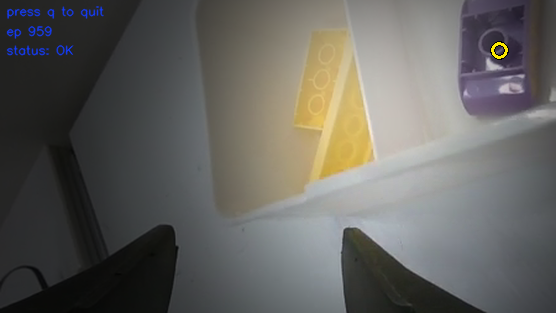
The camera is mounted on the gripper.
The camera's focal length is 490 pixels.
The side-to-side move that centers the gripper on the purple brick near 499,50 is 0.110 m right.
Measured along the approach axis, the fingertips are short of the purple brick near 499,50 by 0.110 m.
